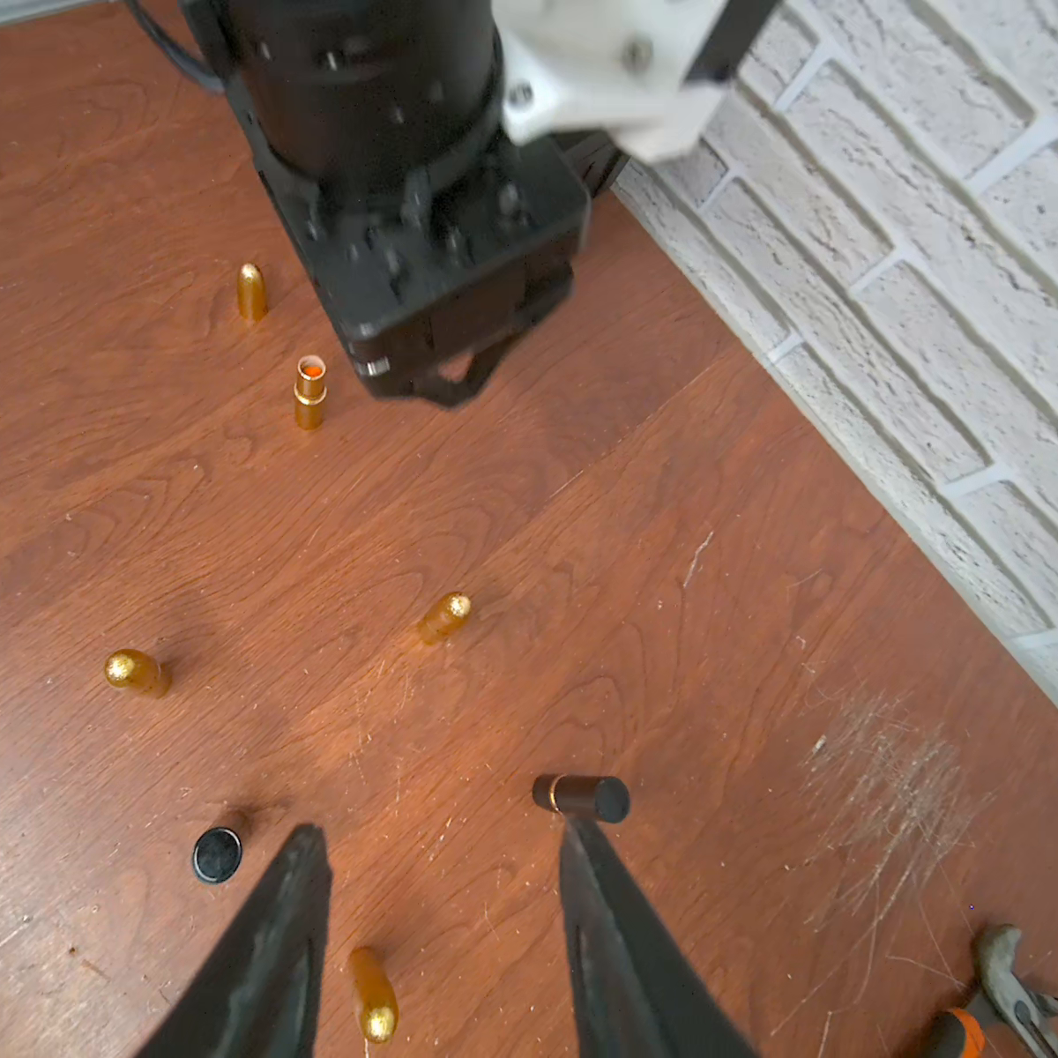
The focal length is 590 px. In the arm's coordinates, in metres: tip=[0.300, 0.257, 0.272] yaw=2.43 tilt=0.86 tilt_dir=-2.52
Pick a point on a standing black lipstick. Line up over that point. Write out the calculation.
Standing black lipstick: pixel (583, 798)
Spot straight below the gripper: (333, 792)
Gap right in the image ~ 0.119 m
Gap up in the image ~ 0.000 m
Image right, in the arm's axes = (cos(yaw), sin(yaw)) = (cos(2.43), sin(2.43)) = (-0.757, 0.653)
Image up, in the arm's axes = (-sin(yaw), cos(yaw)) = (-0.653, -0.757)
Move = gap right * image right + gap up * image up = 0.119 * (-0.757, 0.653) + 0.000 * (-0.653, -0.757) = (-0.090, 0.078) m
Goal = tip + move = (0.300, 0.257) + (-0.090, 0.078) = (0.210, 0.335) m
Distance to move = sqrt((-0.090)**2 + 0.078**2) = 0.119 m
Lined up before the move (within 0.02 m)? 0.119 >= 0.02, so no
